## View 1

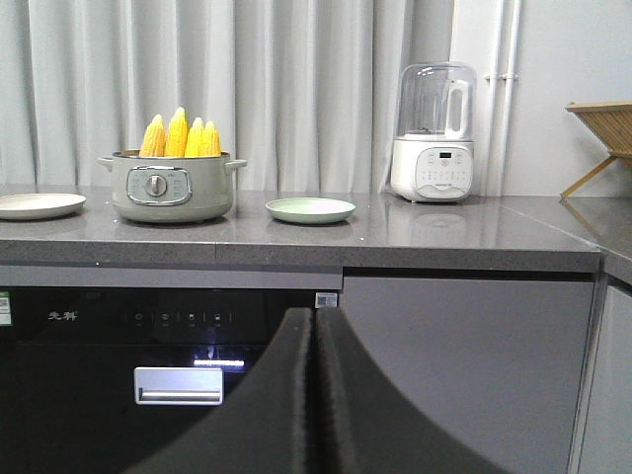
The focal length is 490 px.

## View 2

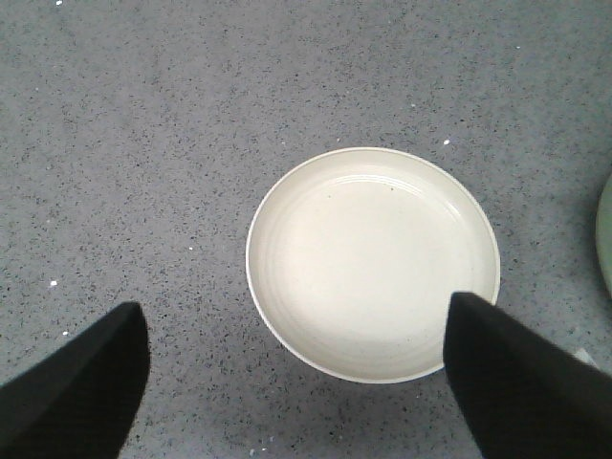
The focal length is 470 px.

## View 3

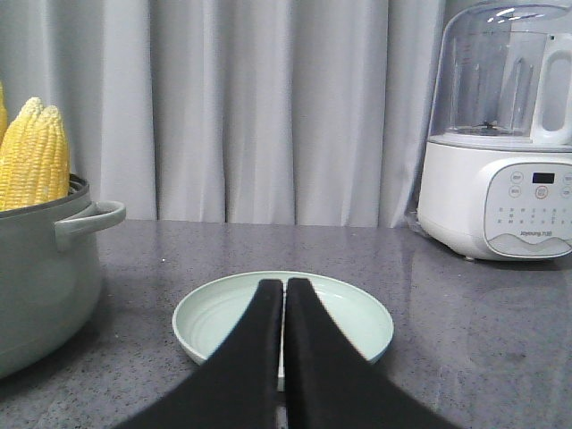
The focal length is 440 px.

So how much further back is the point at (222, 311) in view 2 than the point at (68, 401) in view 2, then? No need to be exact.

0.3 m

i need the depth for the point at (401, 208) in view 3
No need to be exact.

0.8 m

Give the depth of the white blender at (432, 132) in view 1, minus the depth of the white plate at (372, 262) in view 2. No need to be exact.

0.9 m

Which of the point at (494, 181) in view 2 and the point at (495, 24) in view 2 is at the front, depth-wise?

The point at (494, 181) in view 2

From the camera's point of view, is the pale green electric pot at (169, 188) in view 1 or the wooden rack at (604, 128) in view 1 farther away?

The wooden rack

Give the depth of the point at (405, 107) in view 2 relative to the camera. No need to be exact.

0.5 m

